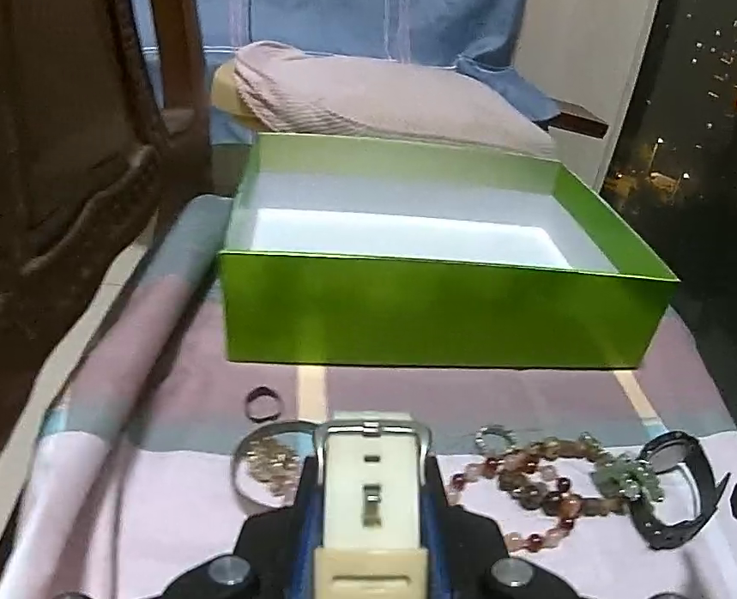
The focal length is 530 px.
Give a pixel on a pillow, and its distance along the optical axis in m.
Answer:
(383,93), 0.557 m

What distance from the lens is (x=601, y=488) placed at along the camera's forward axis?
0.794 ft

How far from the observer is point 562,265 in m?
0.431

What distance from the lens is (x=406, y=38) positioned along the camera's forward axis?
1021 mm

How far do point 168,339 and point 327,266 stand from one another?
11.2cm

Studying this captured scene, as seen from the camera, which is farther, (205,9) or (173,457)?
(205,9)

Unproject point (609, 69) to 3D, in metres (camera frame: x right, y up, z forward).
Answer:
(0.586, 0.574, 1.110)

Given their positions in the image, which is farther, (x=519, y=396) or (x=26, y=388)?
(x=519, y=396)

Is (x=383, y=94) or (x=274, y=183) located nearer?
(x=274, y=183)

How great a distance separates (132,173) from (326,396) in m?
0.166

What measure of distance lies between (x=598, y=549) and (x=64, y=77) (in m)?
0.335

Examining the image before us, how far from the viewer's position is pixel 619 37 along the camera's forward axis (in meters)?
1.063

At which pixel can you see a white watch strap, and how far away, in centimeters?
[370, 539], 9.5 centimeters

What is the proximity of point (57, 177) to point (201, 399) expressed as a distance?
13.6 centimetres

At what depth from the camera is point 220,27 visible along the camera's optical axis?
2.987ft

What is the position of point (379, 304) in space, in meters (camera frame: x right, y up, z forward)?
(0.006, -0.002, 0.279)

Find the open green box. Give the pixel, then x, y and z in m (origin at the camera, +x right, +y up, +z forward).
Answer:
(445,308), at (0.042, -0.005, 0.285)

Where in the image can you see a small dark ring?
[264, 402]

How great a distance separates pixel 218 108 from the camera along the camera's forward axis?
1.811 feet

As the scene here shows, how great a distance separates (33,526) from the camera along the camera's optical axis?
145 mm

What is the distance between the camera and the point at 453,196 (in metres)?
0.461
